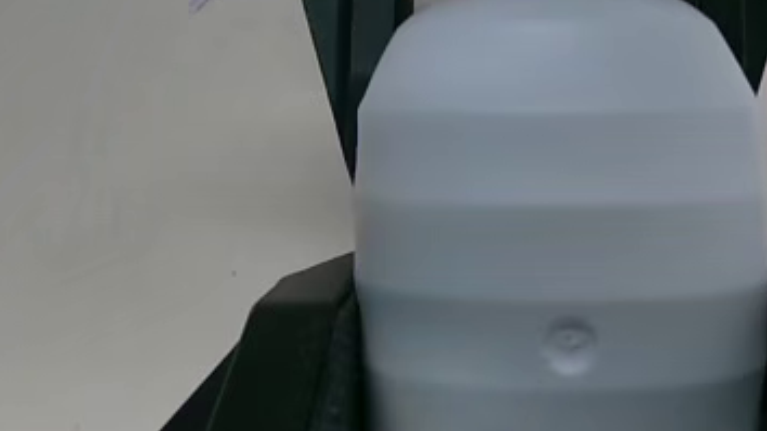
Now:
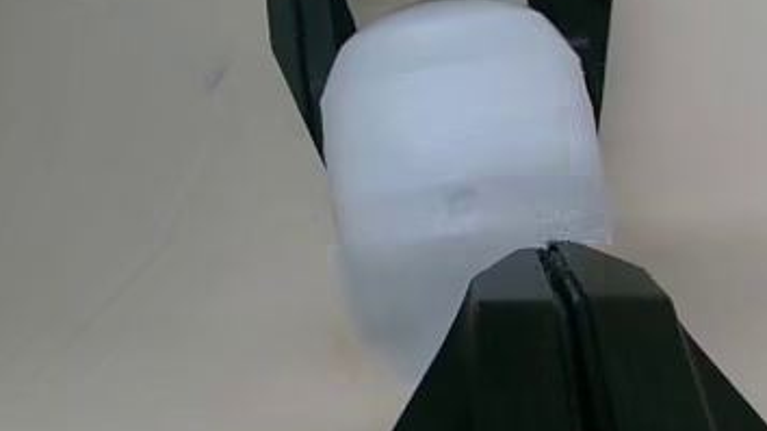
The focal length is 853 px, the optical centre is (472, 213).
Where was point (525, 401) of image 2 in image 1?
on the gripper
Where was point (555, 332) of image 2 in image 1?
on the gripper
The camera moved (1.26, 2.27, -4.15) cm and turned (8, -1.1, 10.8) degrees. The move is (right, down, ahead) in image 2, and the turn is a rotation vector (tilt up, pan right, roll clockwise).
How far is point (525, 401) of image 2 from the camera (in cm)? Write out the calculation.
Match in image 1: it moves with the camera, so can't triangulate
Depth by eye ~ 6.4 cm
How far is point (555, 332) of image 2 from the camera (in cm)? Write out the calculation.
Match in image 1: it moves with the camera, so can't triangulate
Depth by eye ~ 7.0 cm
